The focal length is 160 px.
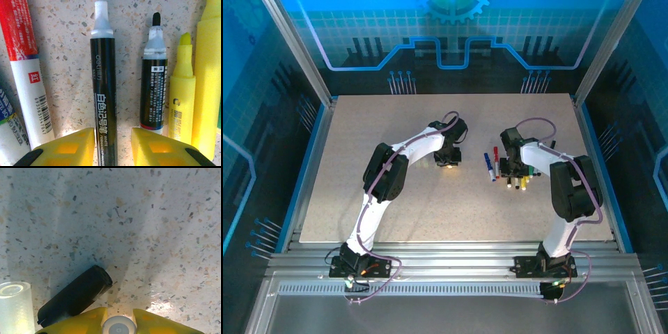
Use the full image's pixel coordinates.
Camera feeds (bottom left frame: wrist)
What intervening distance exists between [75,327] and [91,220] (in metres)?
0.048

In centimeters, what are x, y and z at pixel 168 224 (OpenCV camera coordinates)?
(2.9, -1.3, 8.0)

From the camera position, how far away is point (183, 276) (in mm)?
90

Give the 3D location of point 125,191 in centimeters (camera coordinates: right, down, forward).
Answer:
(0.7, -2.7, 7.5)

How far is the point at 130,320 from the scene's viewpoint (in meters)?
0.079

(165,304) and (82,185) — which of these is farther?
(165,304)

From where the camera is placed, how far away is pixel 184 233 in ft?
0.270

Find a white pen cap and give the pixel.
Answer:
(119, 332)

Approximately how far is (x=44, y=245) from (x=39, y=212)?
15 millimetres

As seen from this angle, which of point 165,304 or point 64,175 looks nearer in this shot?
point 64,175

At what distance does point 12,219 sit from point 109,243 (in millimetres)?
45

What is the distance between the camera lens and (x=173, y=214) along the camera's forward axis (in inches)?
3.11

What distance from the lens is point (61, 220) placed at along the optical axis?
0.077m

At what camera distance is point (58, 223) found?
0.077m

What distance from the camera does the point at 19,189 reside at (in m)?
0.072

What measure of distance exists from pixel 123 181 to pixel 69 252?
4.2 centimetres

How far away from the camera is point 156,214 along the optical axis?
0.079 m

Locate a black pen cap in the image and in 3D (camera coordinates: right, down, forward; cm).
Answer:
(77,294), at (-1.5, 2.0, 7.4)
